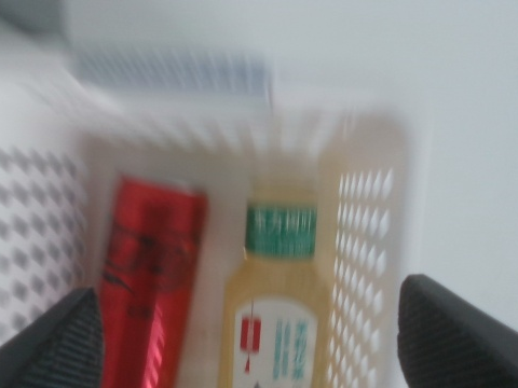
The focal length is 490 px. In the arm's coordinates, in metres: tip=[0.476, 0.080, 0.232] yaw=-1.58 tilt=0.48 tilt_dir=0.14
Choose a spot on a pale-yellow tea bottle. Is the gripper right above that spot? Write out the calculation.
Pale-yellow tea bottle: pixel (277, 307)
Going straight down, the gripper lands at: (275, 266)
Error right in the image ≈ 0.001 m
Error up in the image ≈ -0.016 m
Image right, in the arm's axes = (cos(yaw), sin(yaw)) = (cos(-1.58), sin(-1.58)) = (-0.009, -1.000)
Image up, in the arm's axes = (-sin(yaw), cos(yaw)) = (1.000, -0.009)
Move = error right × image right + error up × image up = 0.001 × (-0.009, -1.000) + (-0.016) × (1.000, -0.009) = (-0.016, -0.001) m
Target = tip + move = (0.476, 0.080) + (-0.016, -0.001) = (0.460, 0.079) m
Length of the move = √((-0.016)² + (-0.001)²) = 0.016 m
Lined up (within 0.02 m)? 0.016 < 0.02, so yes
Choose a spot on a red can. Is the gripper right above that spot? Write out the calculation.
Red can: pixel (147, 281)
Going straight down, the gripper lands at: (275, 266)
Error right in the image ≈ -0.068 m
Error up in the image ≈ -0.002 m
Image right, in the arm's axes = (cos(yaw), sin(yaw)) = (cos(-1.58), sin(-1.58)) = (-0.009, -1.000)
Image up, in the arm's axes = (-sin(yaw), cos(yaw)) = (1.000, -0.009)
Move = error right × image right + error up × image up = -0.068 × (-0.009, -1.000) + (-0.002) × (1.000, -0.009) = (-0.001, 0.068) m
Target = tip + move = (0.476, 0.080) + (-0.001, 0.068) = (0.475, 0.148) m
Length of the move = √((-0.001)² + 0.068²) = 0.068 m
Lined up (within 0.02 m)? 0.068 ≥ 0.02, so no
